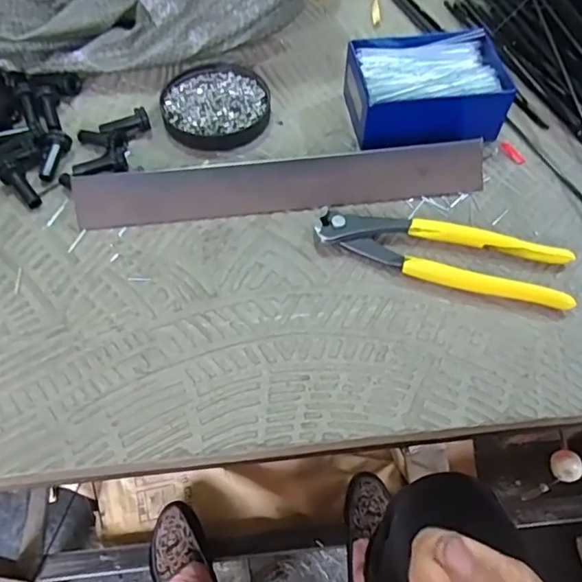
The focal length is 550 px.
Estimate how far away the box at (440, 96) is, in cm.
41.8
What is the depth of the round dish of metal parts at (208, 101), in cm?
43.2
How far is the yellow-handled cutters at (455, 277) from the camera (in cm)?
36.1
